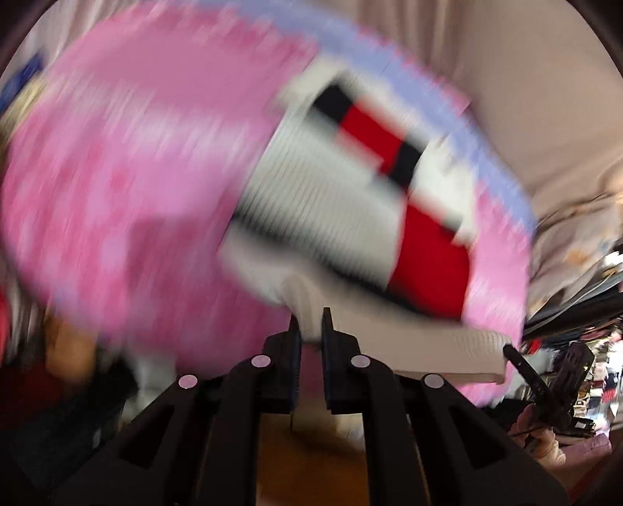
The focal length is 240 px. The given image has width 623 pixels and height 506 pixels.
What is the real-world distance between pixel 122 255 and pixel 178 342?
0.107m

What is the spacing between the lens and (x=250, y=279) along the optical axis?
24.6cm

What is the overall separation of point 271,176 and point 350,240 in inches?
4.88

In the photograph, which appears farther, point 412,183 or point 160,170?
point 412,183

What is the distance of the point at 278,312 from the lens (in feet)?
0.838

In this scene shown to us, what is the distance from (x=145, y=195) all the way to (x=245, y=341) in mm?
191

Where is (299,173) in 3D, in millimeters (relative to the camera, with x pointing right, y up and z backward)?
(-14, 101, -289)

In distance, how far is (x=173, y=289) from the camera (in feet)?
0.691

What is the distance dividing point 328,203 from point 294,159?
0.072 meters

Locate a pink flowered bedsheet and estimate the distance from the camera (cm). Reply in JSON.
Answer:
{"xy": [136, 175], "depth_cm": 20.5}

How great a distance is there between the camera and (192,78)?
0.810ft

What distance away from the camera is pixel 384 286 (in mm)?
313

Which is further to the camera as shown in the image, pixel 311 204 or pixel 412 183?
pixel 412 183

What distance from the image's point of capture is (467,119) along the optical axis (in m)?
0.546

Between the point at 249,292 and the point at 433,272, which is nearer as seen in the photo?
the point at 249,292

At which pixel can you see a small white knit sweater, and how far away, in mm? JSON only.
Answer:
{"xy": [331, 202], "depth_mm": 292}

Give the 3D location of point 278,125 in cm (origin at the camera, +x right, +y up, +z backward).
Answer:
(-4.3, 17.4, -29.0)

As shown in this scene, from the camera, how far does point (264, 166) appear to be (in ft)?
0.891

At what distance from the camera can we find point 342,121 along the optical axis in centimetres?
33.5
